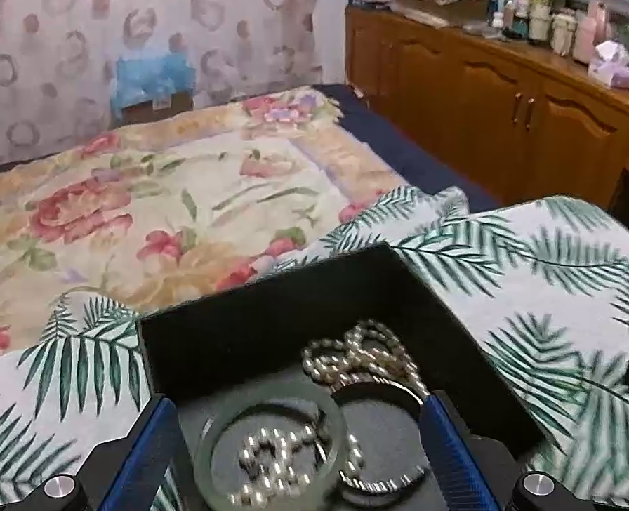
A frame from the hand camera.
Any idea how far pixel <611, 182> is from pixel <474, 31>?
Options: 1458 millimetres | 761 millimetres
761 millimetres
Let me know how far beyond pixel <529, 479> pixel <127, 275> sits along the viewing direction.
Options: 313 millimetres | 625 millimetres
625 millimetres
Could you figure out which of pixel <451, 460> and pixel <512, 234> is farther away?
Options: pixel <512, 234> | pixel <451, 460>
pixel <512, 234>
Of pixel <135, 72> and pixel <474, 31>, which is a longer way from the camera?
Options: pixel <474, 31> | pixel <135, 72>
pixel <135, 72>
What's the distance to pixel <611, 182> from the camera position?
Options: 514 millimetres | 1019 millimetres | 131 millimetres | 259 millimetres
1019 millimetres
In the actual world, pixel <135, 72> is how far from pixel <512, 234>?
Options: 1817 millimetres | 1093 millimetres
1817 millimetres
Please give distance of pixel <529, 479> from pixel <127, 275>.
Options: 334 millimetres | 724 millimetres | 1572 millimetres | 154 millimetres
724 millimetres
